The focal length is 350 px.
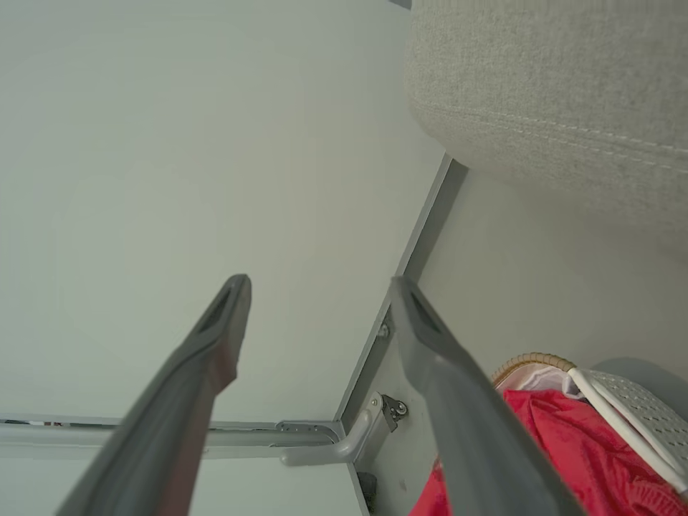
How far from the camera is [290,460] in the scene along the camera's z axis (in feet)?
2.591

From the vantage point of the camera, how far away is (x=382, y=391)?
0.923 metres

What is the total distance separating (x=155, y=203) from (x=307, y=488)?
67.9cm

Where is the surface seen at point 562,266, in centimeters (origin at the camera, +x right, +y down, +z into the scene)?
(31.5, 1.2, 53.6)

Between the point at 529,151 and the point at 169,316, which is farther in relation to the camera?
the point at 169,316

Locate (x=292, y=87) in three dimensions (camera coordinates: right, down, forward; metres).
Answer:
(-0.087, -0.285, 0.578)

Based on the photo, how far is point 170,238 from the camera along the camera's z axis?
625 millimetres

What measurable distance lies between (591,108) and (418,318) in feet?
0.500

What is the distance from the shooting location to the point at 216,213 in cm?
63.3

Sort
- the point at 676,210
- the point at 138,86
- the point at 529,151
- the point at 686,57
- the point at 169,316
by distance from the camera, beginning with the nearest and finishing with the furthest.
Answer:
the point at 686,57 < the point at 676,210 < the point at 529,151 < the point at 138,86 < the point at 169,316

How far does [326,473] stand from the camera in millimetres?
809

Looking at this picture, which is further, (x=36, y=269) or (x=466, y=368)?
(x=36, y=269)

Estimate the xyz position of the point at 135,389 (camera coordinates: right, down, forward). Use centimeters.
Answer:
(-47.0, 29.8, 74.2)

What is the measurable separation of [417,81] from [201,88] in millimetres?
380

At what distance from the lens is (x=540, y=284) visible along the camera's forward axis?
56.3cm

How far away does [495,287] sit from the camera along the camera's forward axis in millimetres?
640

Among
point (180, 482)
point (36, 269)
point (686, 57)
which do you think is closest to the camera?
point (180, 482)

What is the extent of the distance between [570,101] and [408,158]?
525 mm

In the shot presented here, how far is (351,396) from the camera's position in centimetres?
101.7

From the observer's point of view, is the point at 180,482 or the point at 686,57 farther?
the point at 686,57

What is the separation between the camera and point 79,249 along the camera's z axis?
578mm

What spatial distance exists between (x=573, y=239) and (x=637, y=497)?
34.5cm

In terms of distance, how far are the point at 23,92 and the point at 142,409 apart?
0.648 metres
